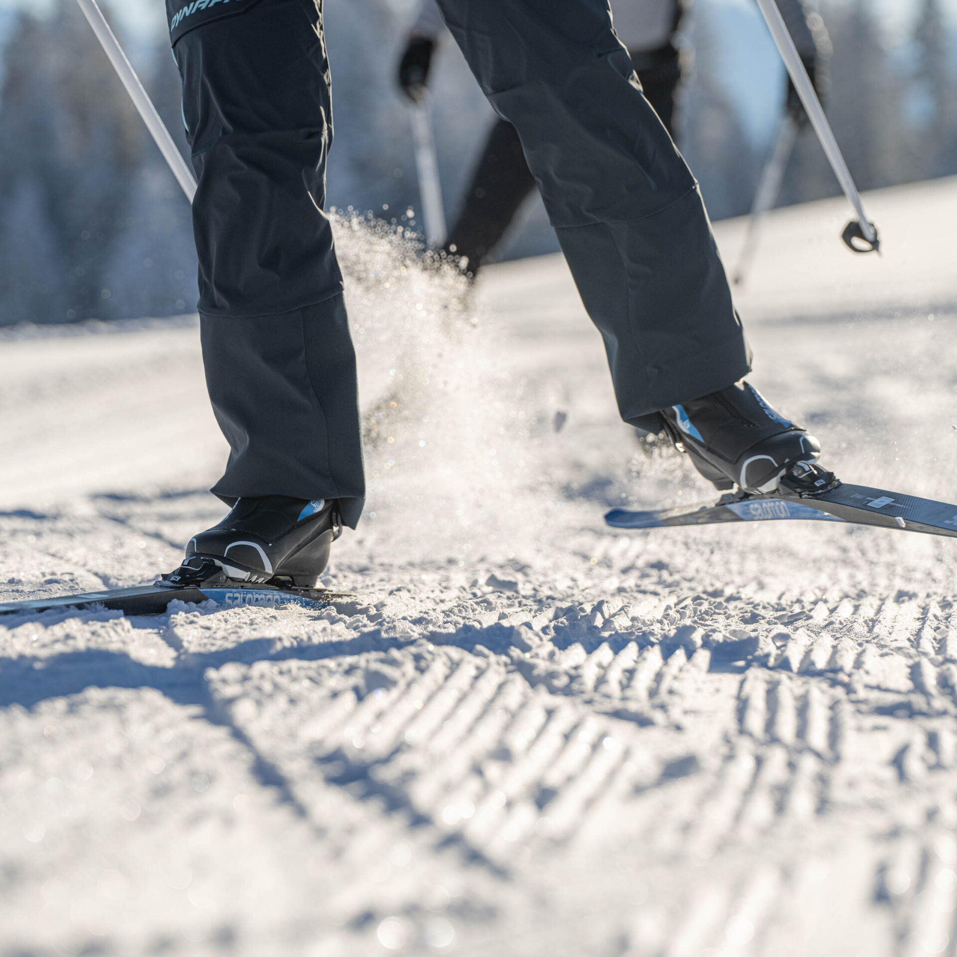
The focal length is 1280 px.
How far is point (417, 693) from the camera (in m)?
1.561
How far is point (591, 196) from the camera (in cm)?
190.9
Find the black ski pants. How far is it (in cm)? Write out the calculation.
Position in the image: (516, 175)
Endpoints: (445, 240), (677, 57)
Size in pixels = sqrt((677 - 445)^2 + (240 - 57)^2) = 295 px
True size ≈ 65.4 cm
Depth = focal length * true size / size in pixels = 1280 * 65.4 / 295 = 283.8 cm
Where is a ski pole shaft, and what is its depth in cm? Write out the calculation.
Position in the image: (766, 192)
Endpoints: (736, 284), (791, 118)
Size in pixels = sqrt((791 - 736)^2 + (284 - 118)^2) = 175 px
True size ≈ 54.1 cm
Depth = focal length * true size / size in pixels = 1280 * 54.1 / 175 = 395.7 cm
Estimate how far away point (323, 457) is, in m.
1.881
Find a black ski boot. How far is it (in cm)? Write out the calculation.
Position in the image: (268, 543)
Endpoints: (167, 577), (341, 527)
Size in pixels = sqrt((341 - 167)^2 + (577 - 527)^2) = 181 px
True size ≈ 26.3 cm
Depth = focal length * true size / size in pixels = 1280 * 26.3 / 181 = 186.0 cm
